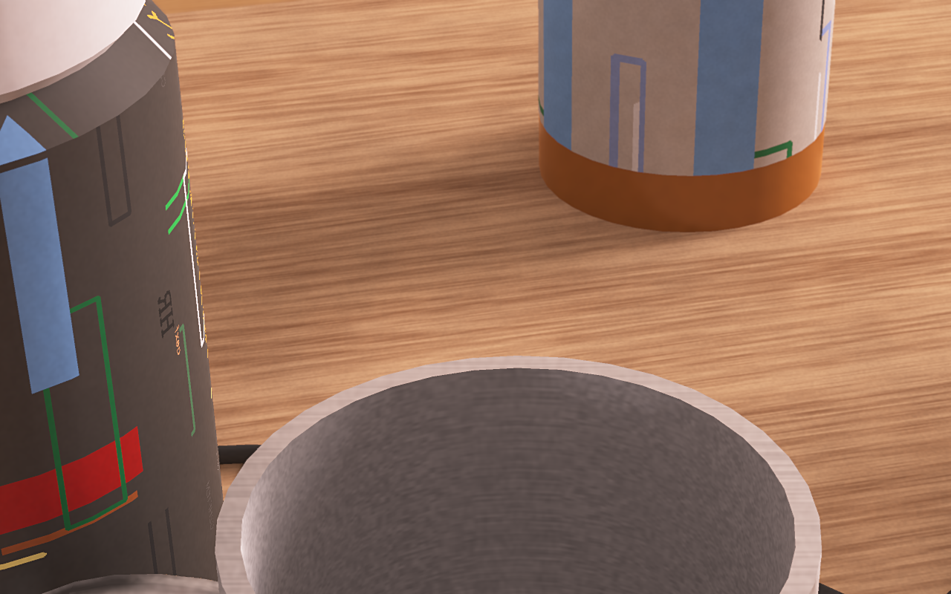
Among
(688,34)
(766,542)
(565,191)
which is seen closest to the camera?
(766,542)

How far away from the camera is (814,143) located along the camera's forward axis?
472 mm

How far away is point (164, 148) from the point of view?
0.812 ft

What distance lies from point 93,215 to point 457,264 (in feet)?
0.729

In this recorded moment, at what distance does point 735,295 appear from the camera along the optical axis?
0.440 m

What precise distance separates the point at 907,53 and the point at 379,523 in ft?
1.066

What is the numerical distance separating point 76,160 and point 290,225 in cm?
24.1

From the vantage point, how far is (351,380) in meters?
0.414

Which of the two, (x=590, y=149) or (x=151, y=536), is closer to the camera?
(x=151, y=536)

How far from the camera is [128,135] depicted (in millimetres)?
238

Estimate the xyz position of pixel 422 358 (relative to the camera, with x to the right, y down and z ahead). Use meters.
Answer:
(-0.011, 0.013, 0.420)

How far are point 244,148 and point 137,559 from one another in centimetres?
25.6

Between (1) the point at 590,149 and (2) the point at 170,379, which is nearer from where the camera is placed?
(2) the point at 170,379

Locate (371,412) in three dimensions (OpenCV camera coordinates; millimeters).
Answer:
(-14, 15, 260)

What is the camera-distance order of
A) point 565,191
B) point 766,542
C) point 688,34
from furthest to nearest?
point 565,191 > point 688,34 > point 766,542

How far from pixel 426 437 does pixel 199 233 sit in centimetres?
21.4

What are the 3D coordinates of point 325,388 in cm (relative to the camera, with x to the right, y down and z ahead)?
(-3.1, 1.9, 41.1)

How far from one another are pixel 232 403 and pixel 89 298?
0.169m

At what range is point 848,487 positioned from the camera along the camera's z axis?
37.9 cm

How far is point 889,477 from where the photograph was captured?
381mm

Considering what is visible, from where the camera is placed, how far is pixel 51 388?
9.50 inches

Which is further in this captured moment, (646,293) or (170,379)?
(646,293)

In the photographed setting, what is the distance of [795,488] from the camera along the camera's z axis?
23.9 centimetres
